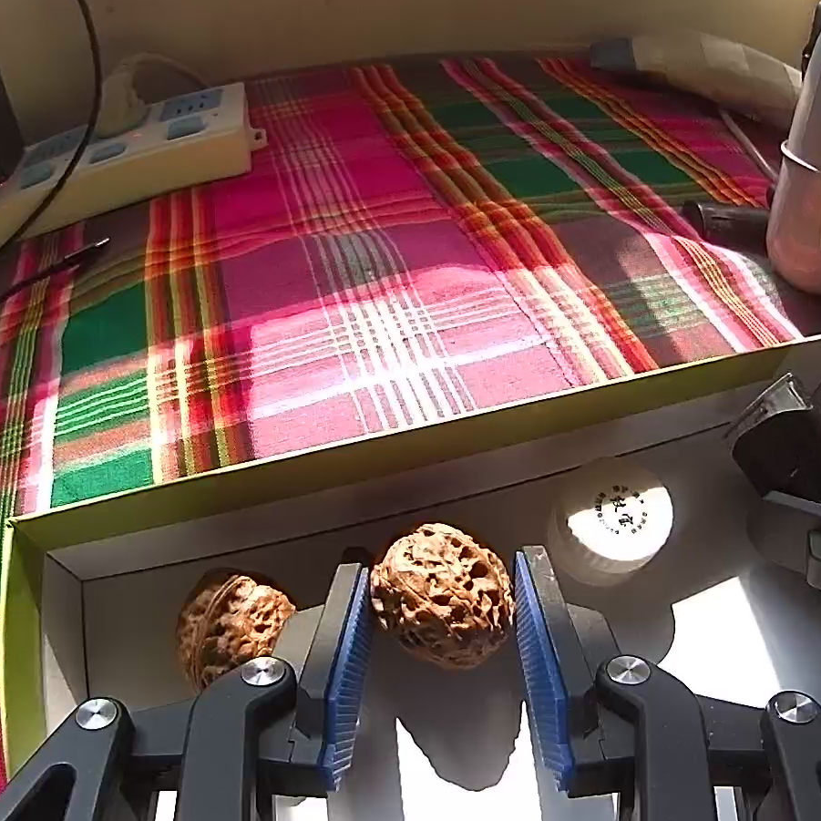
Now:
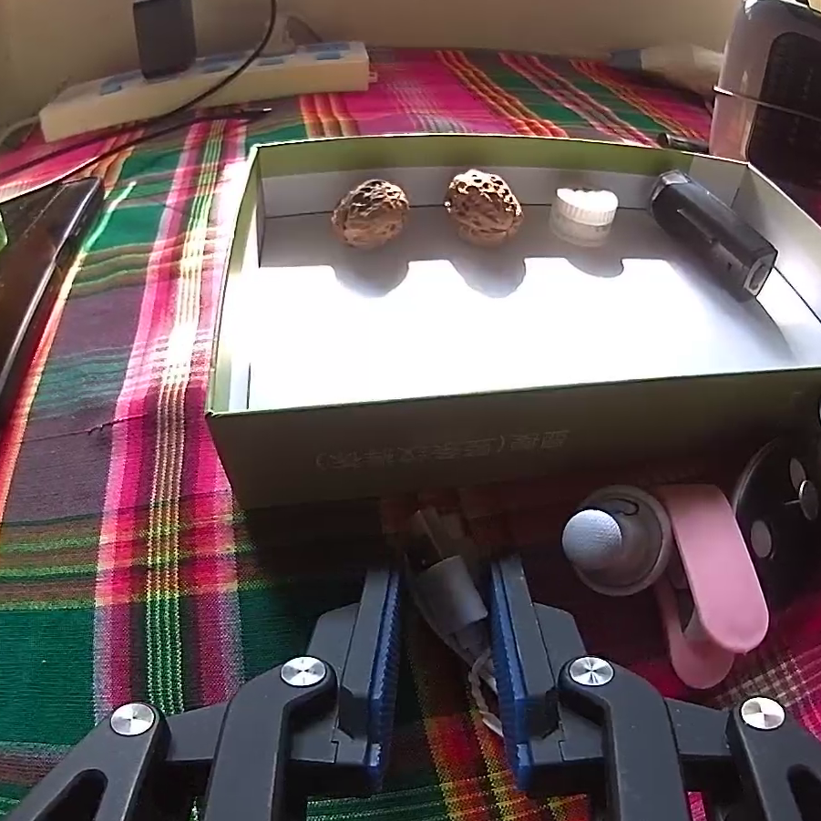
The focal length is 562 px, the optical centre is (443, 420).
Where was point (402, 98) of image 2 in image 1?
[298, 185]
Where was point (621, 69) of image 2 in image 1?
[607, 69]
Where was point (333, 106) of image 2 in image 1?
[194, 220]
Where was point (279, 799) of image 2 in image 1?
on the gripper
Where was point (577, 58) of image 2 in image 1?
[544, 55]
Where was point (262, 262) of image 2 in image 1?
hidden
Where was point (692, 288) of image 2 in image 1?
[775, 630]
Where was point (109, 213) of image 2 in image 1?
out of view
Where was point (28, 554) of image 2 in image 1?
out of view
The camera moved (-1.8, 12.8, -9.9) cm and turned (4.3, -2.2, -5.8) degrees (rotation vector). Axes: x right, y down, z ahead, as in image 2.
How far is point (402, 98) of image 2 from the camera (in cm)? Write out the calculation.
In image 1: (298, 185)
Lens distortion: too large to triangulate
Depth by eye ≈ 34.4 cm
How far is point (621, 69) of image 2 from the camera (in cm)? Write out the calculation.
In image 1: (607, 69)
Lens distortion: too large to triangulate
Depth by eye ≈ 45.1 cm
